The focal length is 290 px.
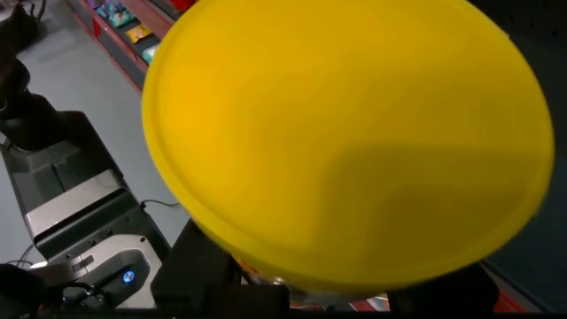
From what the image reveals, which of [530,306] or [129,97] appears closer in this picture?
[530,306]

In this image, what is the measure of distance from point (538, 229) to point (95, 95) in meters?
2.000

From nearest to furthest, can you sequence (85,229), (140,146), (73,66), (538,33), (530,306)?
(530,306)
(538,33)
(85,229)
(140,146)
(73,66)

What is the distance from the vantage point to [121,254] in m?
0.426

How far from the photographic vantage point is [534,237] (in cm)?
21.9

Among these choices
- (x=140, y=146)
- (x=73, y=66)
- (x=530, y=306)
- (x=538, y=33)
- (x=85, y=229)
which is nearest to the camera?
(x=530, y=306)

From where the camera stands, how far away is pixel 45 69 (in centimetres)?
185.4

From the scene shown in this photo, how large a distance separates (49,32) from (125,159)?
1.419 meters

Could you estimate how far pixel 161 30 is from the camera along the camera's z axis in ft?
1.589

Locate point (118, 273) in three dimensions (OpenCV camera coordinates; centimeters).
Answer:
(-23.9, 16.4, 42.7)

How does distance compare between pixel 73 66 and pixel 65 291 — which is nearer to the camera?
pixel 65 291

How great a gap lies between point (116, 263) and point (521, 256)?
18.63 inches

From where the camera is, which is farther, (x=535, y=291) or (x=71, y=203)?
(x=71, y=203)

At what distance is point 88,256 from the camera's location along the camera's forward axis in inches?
16.56

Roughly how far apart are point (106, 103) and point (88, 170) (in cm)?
138.0

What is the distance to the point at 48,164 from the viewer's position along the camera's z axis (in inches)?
19.85

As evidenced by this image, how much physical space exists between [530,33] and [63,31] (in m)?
2.627

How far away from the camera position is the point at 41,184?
483 mm

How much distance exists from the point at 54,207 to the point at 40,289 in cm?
16.3

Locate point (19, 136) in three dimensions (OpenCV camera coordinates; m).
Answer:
(-0.444, -0.043, 0.493)

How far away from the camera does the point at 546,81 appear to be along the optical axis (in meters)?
0.318

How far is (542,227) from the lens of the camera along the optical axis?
0.222 meters

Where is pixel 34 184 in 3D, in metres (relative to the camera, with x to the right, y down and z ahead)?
(-0.409, 0.038, 0.483)
